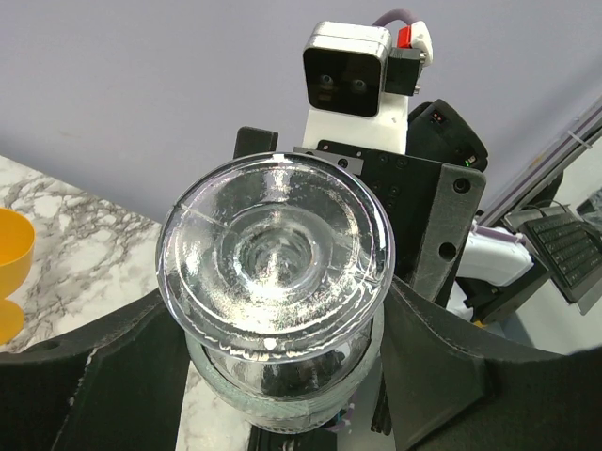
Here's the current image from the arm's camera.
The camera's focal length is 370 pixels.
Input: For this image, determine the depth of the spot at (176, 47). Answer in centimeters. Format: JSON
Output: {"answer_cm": 56.8}
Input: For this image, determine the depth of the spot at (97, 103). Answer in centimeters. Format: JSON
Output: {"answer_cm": 63.0}
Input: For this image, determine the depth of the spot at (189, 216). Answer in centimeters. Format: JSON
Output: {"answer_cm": 9.6}
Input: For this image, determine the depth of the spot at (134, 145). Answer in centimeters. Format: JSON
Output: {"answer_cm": 67.5}
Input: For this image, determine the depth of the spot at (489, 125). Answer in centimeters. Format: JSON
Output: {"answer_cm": 62.5}
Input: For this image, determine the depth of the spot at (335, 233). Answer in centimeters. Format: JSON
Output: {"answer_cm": 9.6}
